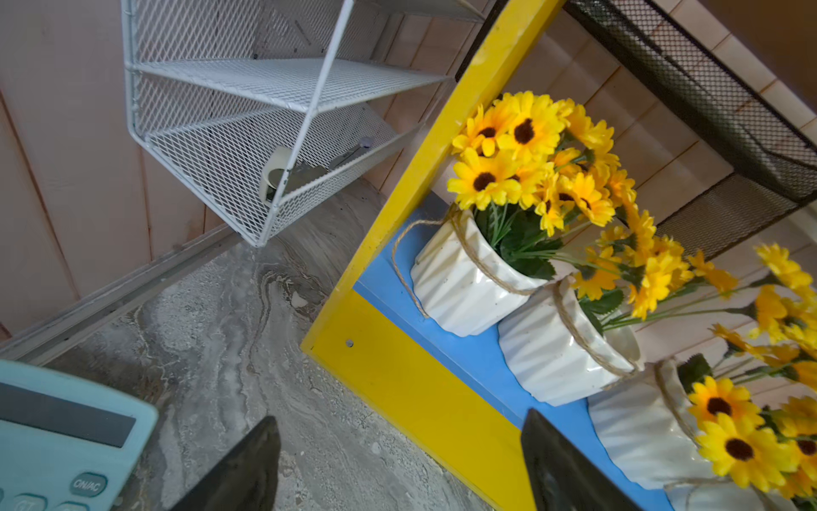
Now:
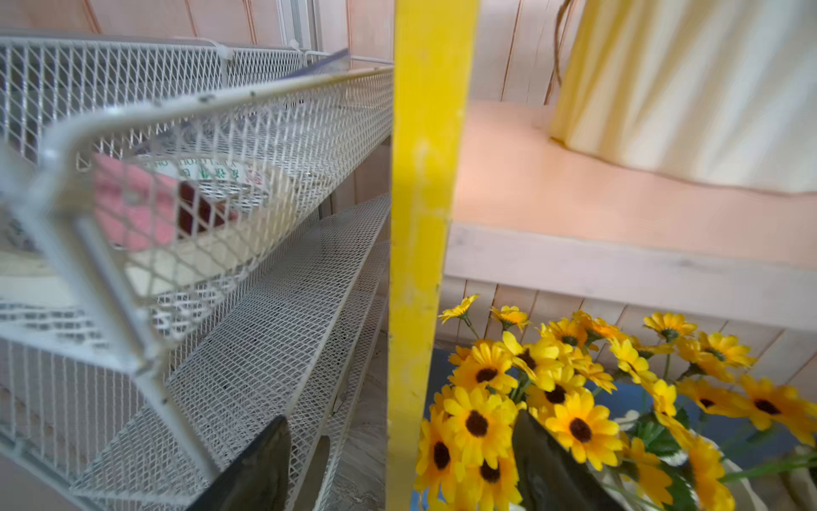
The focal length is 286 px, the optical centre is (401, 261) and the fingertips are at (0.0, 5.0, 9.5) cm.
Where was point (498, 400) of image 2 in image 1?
[553, 114]
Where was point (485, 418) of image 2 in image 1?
[534, 130]
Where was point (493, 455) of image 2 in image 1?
[525, 159]
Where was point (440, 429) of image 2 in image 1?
[499, 118]
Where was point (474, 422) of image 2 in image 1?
[523, 129]
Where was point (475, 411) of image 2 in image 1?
[530, 120]
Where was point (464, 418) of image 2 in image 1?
[517, 123]
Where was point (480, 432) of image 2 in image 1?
[523, 140]
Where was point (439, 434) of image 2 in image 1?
[496, 121]
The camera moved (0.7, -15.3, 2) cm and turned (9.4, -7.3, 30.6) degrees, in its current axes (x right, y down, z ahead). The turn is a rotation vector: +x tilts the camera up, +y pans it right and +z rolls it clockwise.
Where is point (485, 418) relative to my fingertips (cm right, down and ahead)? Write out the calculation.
In image 1: (534, 130)
Lens distortion: small
With the camera's turn undone = (534, 130) rotated by (-9.4, 7.3, -30.6) degrees = (494, 120)
Parallax in y = 120 - 418 = -298 px
Pixels from centre = 120 - 261 = -141 px
Depth = (focal length × move down - pixels from centre × move ahead) / parallax = (286 × (-15.3) - (-141) × 2) / (-298) = (-4375.8 - (-282)) / (-298) = -4093.8 / (-298) = 13.7 cm
Right of the camera ≈ 4.0 cm
Down from the camera ≈ 7.0 cm
Offset = (right, down, depth) - fingertips = (4.0, 7.0, 13.7) - (0.0, 5.0, 9.5) = (4.0, 2.0, 4.2) cm
Between the fingers? no
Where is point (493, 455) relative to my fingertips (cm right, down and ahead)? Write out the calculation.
In image 1: (525, 159)
Lens distortion: small
With the camera's turn undone = (525, 159) rotated by (-9.4, 7.3, -30.6) degrees = (502, 147)
Parallax in y = 147 - 455 = -308 px
Pixels from centre = 147 - 261 = -114 px
Depth = (focal length × move down - pixels from centre × move ahead) / parallax = (286 × (-15.3) - (-114) × 2) / (-308) = (-4375.8 - (-228)) / (-308) = -4147.8 / (-308) = 13.5 cm
Right of the camera ≈ 4.3 cm
Down from the camera ≈ 8.6 cm
Offset = (right, down, depth) - fingertips = (4.3, 8.6, 13.5) - (0.0, 5.0, 9.5) = (4.3, 3.6, 4.0) cm
Between the fingers? no
